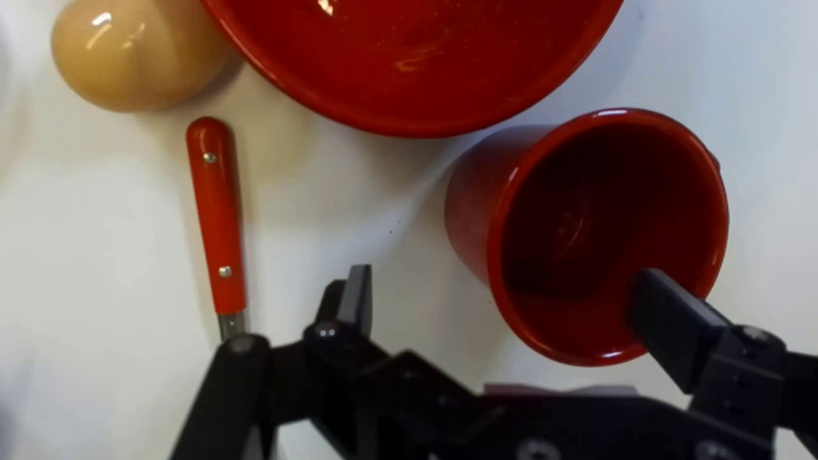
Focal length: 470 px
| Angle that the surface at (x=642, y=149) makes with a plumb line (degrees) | 1 |
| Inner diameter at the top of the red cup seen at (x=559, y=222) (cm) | 8 |
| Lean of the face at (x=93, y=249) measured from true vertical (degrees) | 90 |
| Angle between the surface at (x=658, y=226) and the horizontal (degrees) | 87 |
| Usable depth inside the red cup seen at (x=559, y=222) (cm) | 8 |
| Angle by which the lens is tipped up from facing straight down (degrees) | 15 |
